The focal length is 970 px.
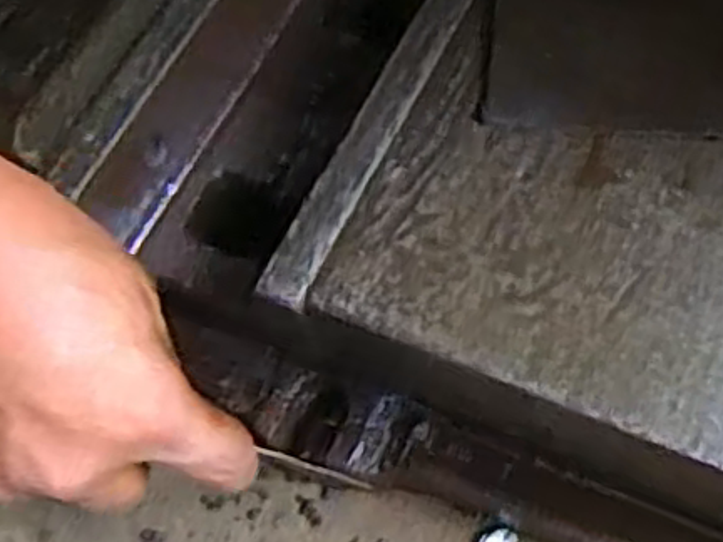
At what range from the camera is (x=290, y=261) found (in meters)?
0.305

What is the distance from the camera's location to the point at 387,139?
320 mm

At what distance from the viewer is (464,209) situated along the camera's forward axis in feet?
0.997

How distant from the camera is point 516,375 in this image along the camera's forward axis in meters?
0.278

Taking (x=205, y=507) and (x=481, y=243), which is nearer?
(x=481, y=243)

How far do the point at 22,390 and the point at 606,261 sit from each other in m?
0.163

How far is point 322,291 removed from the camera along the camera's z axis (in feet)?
0.986

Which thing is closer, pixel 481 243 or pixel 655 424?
pixel 655 424

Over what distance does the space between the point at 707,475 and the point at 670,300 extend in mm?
101

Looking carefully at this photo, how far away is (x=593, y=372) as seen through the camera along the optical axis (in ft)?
0.896

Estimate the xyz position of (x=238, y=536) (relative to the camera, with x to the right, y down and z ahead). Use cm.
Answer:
(-4.6, 10.5, 39.7)

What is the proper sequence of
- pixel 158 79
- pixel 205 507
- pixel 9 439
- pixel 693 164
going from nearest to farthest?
pixel 9 439, pixel 693 164, pixel 158 79, pixel 205 507

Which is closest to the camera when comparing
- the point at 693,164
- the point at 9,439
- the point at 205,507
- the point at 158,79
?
the point at 9,439

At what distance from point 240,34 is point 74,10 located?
0.203m

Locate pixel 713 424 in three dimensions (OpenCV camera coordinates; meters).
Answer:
(0.099, 0.043, 0.262)

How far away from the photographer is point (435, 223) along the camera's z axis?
0.997 feet

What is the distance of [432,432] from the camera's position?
36.1cm

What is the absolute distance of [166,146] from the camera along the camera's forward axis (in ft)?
1.207

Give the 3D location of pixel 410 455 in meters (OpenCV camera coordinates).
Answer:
(0.019, 0.068, 0.361)

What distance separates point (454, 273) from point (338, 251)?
3.7 cm

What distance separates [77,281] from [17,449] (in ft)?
0.147

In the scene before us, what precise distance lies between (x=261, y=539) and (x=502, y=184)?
0.592 ft

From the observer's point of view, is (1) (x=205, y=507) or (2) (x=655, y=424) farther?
(1) (x=205, y=507)
